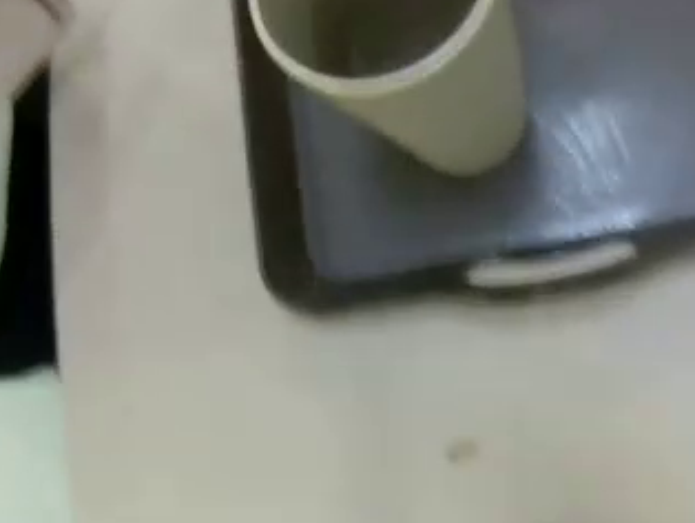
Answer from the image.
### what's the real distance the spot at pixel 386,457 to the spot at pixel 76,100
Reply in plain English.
Looks like 29.4 centimeters.

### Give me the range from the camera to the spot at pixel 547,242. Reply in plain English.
Around 38.4 centimeters.

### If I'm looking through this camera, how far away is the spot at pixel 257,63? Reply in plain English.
Approximately 43.1 centimeters.

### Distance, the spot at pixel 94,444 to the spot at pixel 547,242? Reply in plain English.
That's roughly 27.9 centimeters.

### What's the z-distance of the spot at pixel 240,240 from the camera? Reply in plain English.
The depth is 43.7 centimeters.

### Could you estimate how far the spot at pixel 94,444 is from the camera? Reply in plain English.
Roughly 44.8 centimeters.

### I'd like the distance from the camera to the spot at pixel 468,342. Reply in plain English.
Around 39.1 centimeters.

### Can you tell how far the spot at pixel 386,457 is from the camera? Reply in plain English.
Roughly 39.4 centimeters from the viewpoint.

